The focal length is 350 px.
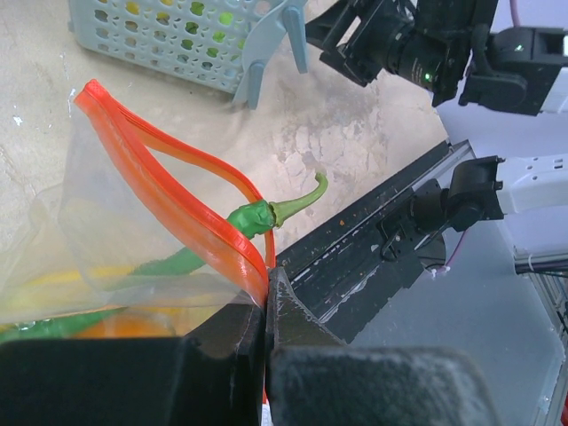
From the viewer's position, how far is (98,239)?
0.966ft

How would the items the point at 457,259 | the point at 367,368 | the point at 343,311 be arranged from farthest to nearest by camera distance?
the point at 457,259
the point at 343,311
the point at 367,368

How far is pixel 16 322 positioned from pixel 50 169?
128 mm

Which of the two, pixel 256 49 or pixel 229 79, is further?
pixel 229 79

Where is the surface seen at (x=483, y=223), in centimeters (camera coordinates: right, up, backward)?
(40.7, -1.5, -71.6)

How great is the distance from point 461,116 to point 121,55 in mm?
675

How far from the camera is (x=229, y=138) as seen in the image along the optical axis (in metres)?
0.41

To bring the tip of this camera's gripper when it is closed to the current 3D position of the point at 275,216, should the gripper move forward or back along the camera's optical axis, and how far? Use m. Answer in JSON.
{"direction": "forward", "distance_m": 0.055}

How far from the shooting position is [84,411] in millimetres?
29

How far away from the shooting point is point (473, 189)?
0.46 meters

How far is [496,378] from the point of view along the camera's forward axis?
0.62m

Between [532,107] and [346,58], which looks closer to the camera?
[532,107]

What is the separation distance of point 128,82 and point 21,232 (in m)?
0.18

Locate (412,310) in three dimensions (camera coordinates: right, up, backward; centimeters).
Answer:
(18.8, -14.3, -52.3)

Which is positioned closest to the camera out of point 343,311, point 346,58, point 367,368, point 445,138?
point 367,368

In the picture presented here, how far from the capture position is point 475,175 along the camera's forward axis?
0.47 metres

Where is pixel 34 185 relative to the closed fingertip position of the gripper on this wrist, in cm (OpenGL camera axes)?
(-20.8, 5.1, -14.1)

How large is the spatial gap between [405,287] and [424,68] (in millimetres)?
311

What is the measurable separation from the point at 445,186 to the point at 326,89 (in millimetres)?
314

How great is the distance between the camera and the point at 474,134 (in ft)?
2.43

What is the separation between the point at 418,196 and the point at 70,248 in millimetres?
495

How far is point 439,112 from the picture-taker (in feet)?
2.49

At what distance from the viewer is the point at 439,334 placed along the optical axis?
549 millimetres

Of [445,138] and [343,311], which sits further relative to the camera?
[445,138]

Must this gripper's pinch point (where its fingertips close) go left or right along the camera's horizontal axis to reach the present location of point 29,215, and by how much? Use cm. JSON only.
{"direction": "left", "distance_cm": 20.7}

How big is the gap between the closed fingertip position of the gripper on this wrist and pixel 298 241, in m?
0.29

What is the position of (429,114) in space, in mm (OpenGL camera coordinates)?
(289, 208, -704)
